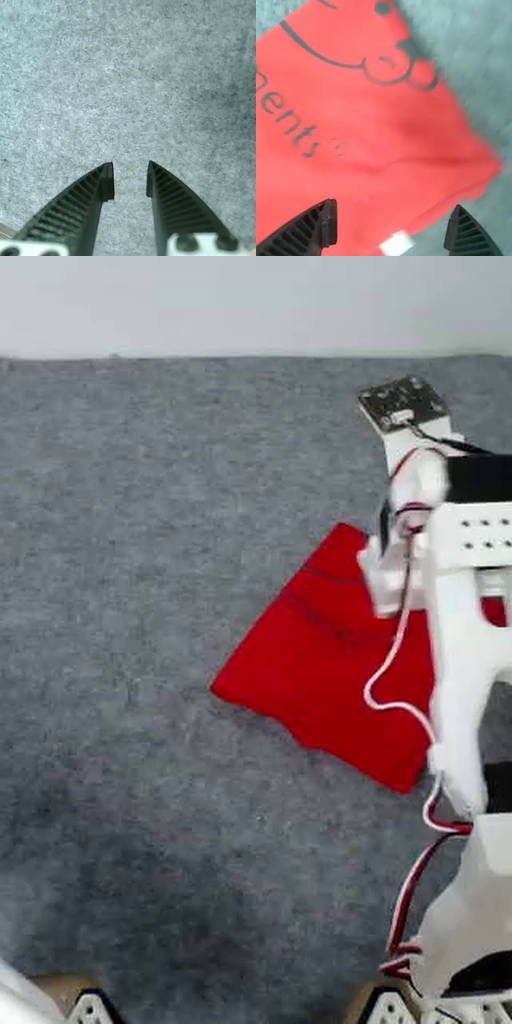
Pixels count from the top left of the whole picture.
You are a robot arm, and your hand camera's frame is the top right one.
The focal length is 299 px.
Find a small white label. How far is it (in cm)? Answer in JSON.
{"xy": [396, 245], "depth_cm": 21.9}
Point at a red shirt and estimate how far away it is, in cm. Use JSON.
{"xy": [327, 133], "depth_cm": 19.6}
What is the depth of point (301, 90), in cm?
18.9
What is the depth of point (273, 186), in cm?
20.4
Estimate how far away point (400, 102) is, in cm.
19.3
